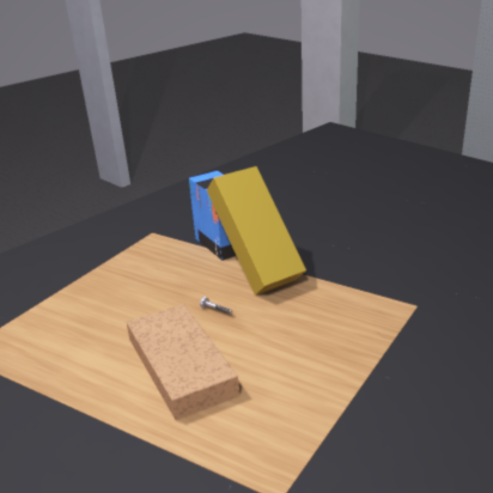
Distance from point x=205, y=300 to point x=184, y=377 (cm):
16.7 cm
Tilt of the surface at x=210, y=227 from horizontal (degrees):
90°
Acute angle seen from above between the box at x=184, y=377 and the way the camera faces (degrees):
24°
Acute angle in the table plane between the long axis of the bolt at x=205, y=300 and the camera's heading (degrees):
53°
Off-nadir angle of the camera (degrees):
61°
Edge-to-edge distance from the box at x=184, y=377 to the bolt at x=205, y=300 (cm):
3.1 cm
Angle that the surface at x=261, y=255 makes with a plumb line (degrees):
47°
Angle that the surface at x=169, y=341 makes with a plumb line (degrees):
90°
